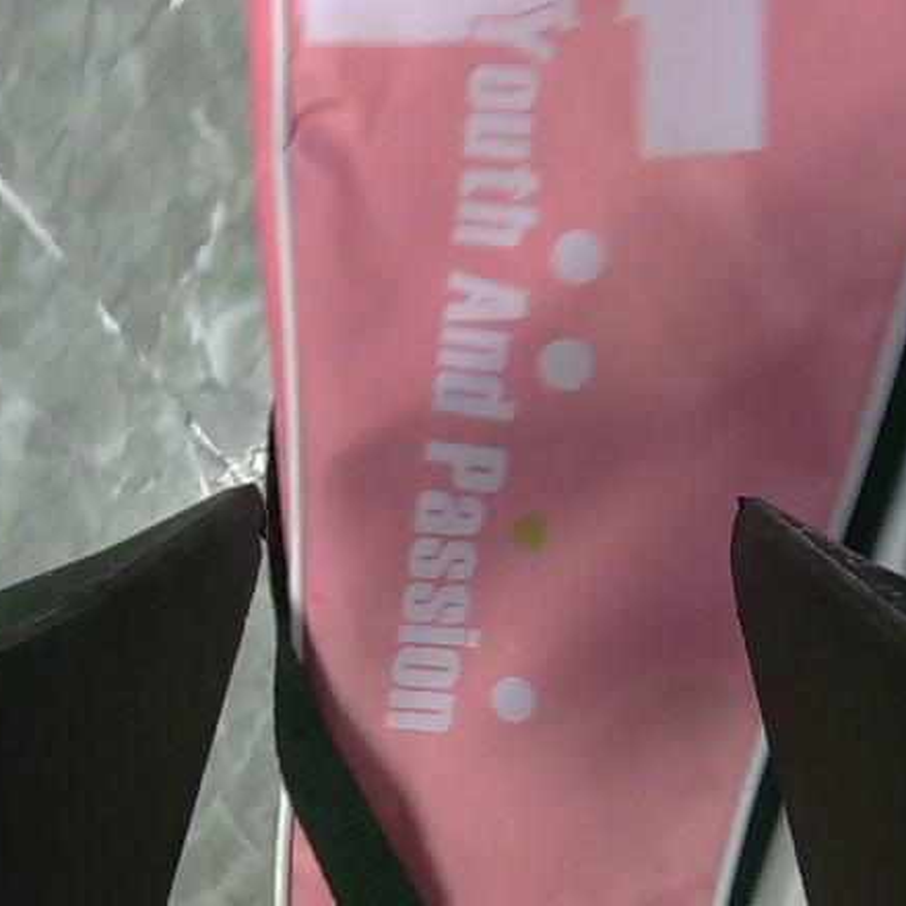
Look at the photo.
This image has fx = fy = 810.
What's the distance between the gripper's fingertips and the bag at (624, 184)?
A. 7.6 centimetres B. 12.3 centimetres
A
